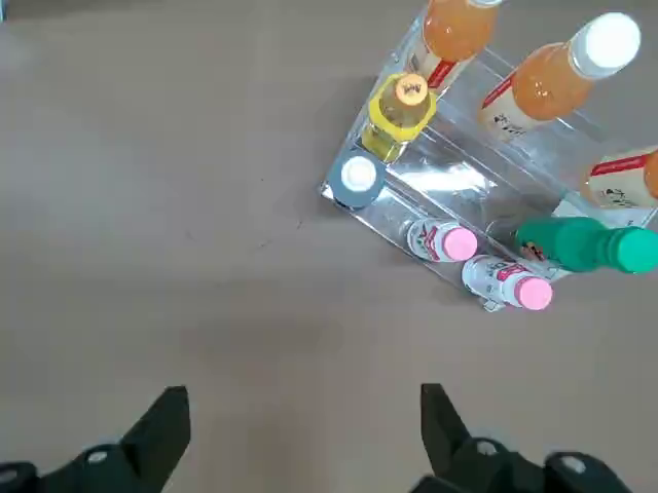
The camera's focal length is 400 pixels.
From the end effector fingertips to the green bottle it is 39.8 centimetres.
